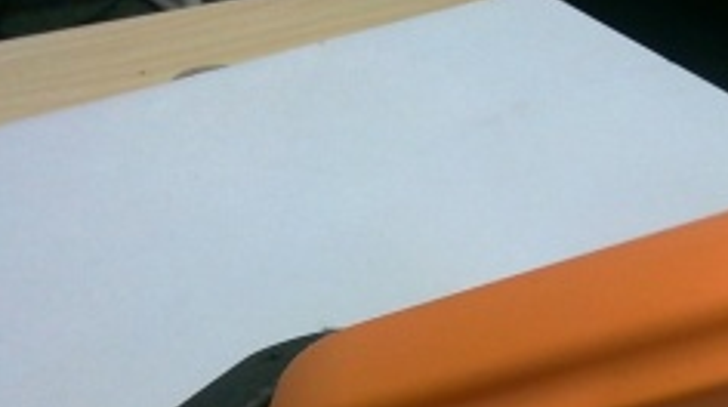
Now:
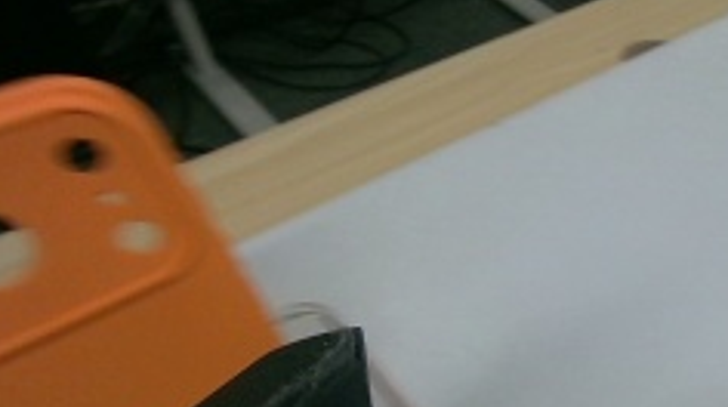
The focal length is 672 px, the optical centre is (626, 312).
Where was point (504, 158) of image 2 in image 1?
out of view
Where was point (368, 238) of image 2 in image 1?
out of view
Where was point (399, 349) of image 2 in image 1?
out of view
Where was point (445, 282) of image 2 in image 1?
out of view
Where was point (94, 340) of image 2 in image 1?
out of view
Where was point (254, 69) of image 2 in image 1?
out of view
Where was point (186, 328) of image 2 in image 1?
out of view
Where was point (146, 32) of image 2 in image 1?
out of view
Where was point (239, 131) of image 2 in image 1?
out of view
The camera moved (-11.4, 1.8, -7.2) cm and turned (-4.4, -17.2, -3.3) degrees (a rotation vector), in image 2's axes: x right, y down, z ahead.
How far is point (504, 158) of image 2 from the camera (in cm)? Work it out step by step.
Match in image 1: out of view, so can't triangulate
Estimated depth ≈ 35.8 cm
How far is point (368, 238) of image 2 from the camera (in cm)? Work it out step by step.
Match in image 1: out of view, so can't triangulate
Estimated depth ≈ 31.5 cm
